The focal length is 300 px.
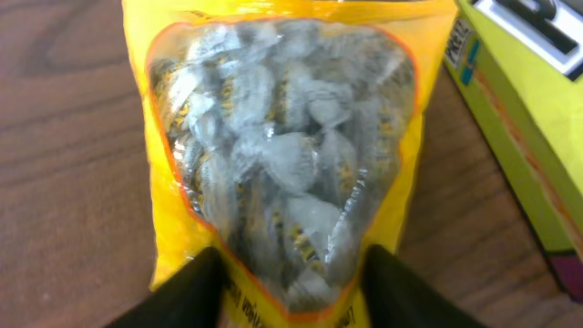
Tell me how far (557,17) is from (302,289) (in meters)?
0.11

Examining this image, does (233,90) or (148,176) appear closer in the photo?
(233,90)

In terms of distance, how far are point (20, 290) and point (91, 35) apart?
0.12 m

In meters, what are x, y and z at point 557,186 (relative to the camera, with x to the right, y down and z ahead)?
(0.076, 0.007, 0.083)

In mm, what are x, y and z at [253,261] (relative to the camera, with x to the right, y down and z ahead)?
(-9, 25, 75)

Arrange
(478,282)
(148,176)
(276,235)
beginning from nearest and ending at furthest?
(276,235) < (478,282) < (148,176)

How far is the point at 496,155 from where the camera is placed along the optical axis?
0.346 ft

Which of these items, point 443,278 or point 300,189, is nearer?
point 300,189

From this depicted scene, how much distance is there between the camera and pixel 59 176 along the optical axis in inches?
5.08

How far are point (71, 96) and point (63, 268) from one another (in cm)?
7.9

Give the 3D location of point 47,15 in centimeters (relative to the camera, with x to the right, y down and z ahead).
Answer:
(-13.1, -8.0, 15.9)

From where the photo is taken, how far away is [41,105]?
5.58 inches

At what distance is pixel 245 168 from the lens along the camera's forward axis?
0.253 feet

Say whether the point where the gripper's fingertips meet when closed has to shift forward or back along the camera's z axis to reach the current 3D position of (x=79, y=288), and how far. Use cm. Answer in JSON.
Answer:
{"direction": "forward", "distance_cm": 1.9}

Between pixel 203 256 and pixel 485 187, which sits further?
pixel 485 187

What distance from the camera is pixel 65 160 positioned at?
131 millimetres

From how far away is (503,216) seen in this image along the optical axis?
0.10m

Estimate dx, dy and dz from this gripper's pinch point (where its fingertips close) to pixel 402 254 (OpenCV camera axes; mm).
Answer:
(39, -3, 7)

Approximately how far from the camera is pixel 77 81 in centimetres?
14.3

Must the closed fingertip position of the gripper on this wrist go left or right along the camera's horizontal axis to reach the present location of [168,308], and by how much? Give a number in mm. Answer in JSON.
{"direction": "left", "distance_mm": 25}

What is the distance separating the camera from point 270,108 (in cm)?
8.0

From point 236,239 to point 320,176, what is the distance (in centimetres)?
2.7

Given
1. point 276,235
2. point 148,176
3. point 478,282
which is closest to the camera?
point 276,235

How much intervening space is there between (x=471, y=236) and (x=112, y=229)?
135 mm

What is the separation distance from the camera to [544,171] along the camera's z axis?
0.09m

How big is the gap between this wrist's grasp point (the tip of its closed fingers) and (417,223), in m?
0.05
